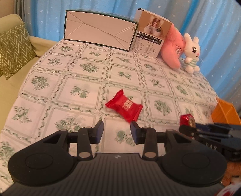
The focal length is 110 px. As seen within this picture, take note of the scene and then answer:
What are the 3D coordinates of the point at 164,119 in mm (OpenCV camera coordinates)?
(111, 57, 247)

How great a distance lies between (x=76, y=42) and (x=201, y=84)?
2.021ft

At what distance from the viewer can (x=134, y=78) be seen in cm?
31.6

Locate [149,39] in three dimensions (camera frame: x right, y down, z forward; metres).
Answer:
(0.133, -0.230, 0.414)

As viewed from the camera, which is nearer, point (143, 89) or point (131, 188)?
point (131, 188)

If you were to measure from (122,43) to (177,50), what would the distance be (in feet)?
0.871

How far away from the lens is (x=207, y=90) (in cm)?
43.6

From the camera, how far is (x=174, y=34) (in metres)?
0.401

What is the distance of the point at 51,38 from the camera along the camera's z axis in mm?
833

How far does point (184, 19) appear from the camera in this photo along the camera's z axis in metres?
0.469

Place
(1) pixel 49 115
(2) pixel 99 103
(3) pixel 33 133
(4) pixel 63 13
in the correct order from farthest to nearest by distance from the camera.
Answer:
(4) pixel 63 13
(2) pixel 99 103
(1) pixel 49 115
(3) pixel 33 133

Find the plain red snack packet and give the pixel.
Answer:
(124, 106)

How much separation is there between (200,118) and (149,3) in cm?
69.2

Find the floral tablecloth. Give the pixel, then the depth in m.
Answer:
[84,71], 0.282 m

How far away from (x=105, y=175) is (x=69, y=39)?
466mm

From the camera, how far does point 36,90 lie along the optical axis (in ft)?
0.666

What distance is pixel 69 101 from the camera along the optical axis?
21.3 cm

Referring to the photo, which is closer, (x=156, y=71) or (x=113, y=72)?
(x=113, y=72)

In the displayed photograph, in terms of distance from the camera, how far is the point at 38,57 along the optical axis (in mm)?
802
